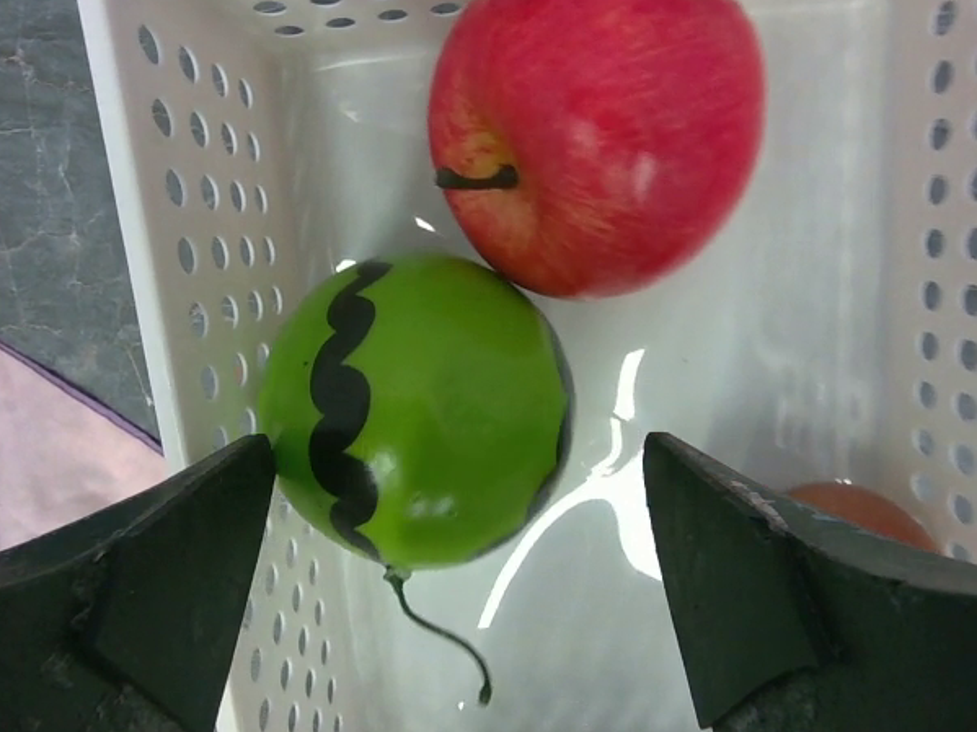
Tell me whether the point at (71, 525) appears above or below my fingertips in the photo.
The point at (71, 525) appears below the fingertips in the photo.

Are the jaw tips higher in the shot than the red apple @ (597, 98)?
No.

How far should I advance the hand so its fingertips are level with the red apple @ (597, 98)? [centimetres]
3.7 centimetres forward.

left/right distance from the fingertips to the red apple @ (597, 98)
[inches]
Estimate: 1.1 inches right.

